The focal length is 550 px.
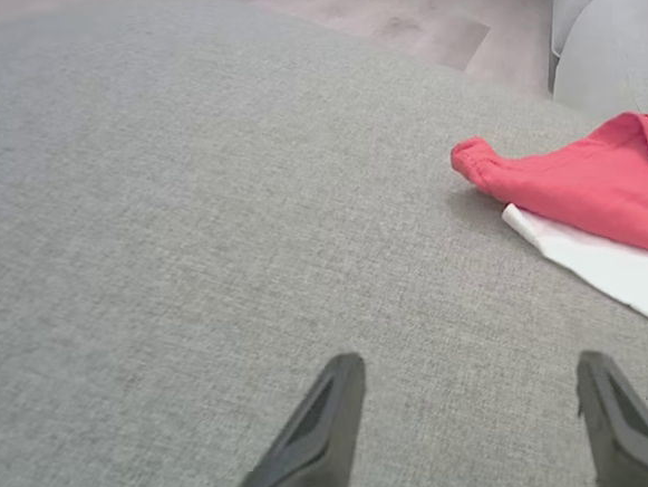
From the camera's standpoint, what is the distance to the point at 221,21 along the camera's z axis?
1.297 feet

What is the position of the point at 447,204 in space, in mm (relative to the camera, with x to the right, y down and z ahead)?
(52, -17, 233)

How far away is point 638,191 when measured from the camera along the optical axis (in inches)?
8.90

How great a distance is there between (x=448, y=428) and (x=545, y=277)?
0.274 ft

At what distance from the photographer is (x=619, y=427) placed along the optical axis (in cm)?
7.5

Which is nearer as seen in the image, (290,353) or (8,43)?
(290,353)

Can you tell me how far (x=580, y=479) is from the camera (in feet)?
0.44

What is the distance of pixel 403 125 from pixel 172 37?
14.8cm

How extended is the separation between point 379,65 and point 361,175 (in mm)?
159

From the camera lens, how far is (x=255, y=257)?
19.6 cm

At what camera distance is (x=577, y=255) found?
0.21m

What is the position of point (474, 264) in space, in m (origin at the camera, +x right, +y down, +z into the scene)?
(0.056, 0.007, 0.202)

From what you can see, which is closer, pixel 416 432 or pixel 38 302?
pixel 416 432

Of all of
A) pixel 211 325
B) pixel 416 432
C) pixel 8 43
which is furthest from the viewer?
pixel 8 43

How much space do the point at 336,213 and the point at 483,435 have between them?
10.6cm

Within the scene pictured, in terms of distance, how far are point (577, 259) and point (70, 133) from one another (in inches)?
8.09

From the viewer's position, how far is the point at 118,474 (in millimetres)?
134

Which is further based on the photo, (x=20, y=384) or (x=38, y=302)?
(x=38, y=302)

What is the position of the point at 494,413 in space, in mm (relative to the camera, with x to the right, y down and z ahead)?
(48, 49, 150)

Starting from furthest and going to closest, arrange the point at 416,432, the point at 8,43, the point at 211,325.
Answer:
the point at 8,43
the point at 211,325
the point at 416,432

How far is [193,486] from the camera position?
13.2cm

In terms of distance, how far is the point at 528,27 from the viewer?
2362 mm

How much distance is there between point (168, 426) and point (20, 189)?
0.369ft
